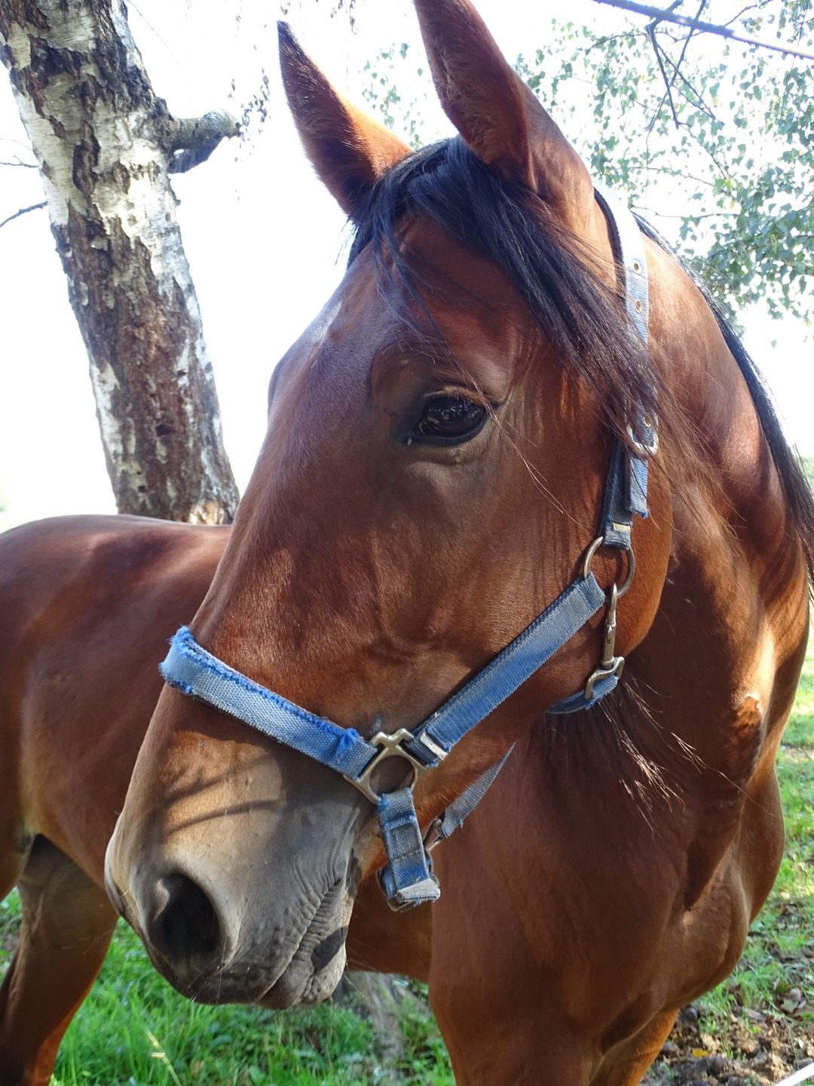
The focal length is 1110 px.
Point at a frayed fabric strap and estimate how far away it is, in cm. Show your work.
Position in the image: (261, 708)
Edges: (168, 654), (366, 765)
Apparent size = sqrt((366 - 168)**2 + (765 - 654)**2) = 227 px
Real size ~ 13.7 cm
Distance = focal length * real size / apparent size = 1110 * 13.7 / 227 = 67.0 cm
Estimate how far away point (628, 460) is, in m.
0.742
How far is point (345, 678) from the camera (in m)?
0.688
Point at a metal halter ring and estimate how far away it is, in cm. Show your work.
Position in the image: (384, 753)
Edges: (359, 791), (412, 735)
Apparent size = sqrt((412 - 359)**2 + (791 - 735)**2) = 77 px
Real size ~ 4.7 cm
Distance = focal length * real size / apparent size = 1110 * 4.7 / 77 = 67.8 cm
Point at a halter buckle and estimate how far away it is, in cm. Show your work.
Position in the image: (608, 646)
Edges: (589, 700), (618, 585)
Apparent size = sqrt((618 - 589)**2 + (700 - 585)**2) = 119 px
Real size ~ 8.1 cm
Distance = focal length * real size / apparent size = 1110 * 8.1 / 119 = 75.6 cm
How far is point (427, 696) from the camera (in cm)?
71.0
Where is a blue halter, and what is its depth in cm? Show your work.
Position in the image: (486, 684)
Edges: (350, 782), (644, 256)
Apparent size = sqrt((644 - 350)**2 + (782 - 256)**2) = 603 px
Real size ~ 38.2 cm
Distance = focal length * real size / apparent size = 1110 * 38.2 / 603 = 70.3 cm
